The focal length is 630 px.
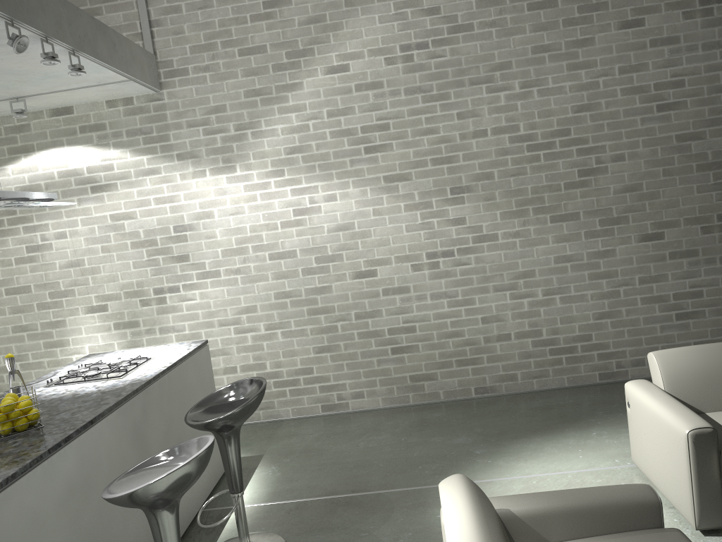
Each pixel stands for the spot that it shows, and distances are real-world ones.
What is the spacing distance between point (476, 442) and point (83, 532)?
2.72m

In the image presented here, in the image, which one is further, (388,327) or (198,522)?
(388,327)

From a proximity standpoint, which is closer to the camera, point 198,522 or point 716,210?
point 198,522

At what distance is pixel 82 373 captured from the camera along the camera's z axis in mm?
3821

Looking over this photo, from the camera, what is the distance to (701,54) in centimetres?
509

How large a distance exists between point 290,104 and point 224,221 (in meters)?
1.16

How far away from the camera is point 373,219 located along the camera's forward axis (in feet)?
17.6

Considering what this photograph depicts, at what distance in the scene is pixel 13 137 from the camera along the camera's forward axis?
5.49 metres

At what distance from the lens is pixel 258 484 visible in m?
4.27

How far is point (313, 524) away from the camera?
360cm

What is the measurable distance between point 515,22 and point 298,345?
3.28 meters

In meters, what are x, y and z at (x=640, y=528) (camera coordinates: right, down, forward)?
(1.06, 0.97, 2.36)

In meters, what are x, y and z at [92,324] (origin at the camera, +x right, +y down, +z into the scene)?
(-2.41, 0.48, 5.62)

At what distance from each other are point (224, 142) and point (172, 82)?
675 millimetres

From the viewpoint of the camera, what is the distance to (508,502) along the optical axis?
95.8 inches

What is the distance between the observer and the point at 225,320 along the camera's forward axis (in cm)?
554

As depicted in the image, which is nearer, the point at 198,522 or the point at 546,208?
the point at 198,522

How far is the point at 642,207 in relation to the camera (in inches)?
206

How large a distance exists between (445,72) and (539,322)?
2.26 meters

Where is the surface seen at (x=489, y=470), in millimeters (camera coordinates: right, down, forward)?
(823, 1274, 3999)

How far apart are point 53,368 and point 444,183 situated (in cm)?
388
